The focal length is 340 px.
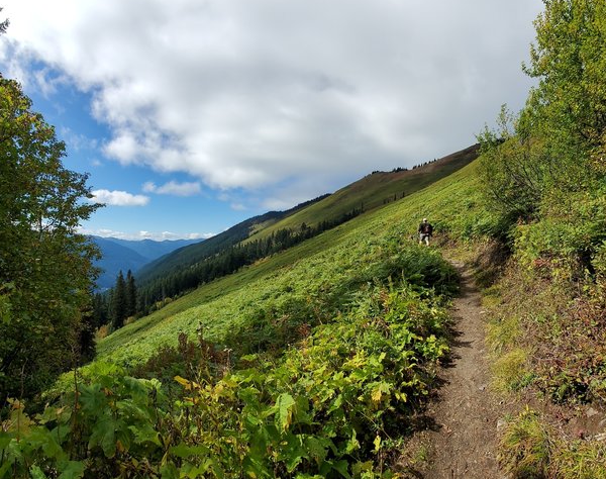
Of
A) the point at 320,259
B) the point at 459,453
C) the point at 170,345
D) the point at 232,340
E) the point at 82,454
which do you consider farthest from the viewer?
the point at 320,259

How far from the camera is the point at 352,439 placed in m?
5.24

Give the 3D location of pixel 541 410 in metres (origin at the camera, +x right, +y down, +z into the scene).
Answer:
(3.78, 2.70, 5.21)

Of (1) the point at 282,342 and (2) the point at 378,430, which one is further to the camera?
(1) the point at 282,342

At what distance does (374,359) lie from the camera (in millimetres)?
6737

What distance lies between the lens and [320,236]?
78.0 meters

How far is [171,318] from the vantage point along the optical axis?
4658 cm

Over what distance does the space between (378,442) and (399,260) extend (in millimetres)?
9597

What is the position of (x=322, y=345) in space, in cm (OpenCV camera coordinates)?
(48, 243, 786)

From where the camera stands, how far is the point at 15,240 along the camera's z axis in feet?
37.5

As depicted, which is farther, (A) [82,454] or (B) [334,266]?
(B) [334,266]

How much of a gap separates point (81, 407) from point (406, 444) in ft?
16.4

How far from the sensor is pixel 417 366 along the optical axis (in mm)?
7263

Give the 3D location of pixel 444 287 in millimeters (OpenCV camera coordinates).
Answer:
(4788, 1619, 11296)

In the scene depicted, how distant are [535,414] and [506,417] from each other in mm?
505

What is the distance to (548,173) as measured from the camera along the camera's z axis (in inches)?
436

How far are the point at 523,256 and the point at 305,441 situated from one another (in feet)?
27.9

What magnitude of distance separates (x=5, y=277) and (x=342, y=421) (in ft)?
37.8

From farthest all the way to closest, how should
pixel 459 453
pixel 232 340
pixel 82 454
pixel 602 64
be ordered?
1. pixel 232 340
2. pixel 602 64
3. pixel 459 453
4. pixel 82 454

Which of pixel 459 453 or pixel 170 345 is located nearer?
pixel 459 453

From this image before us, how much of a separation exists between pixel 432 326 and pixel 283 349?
4244 mm

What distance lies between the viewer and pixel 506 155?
1321cm

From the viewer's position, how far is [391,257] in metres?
17.4
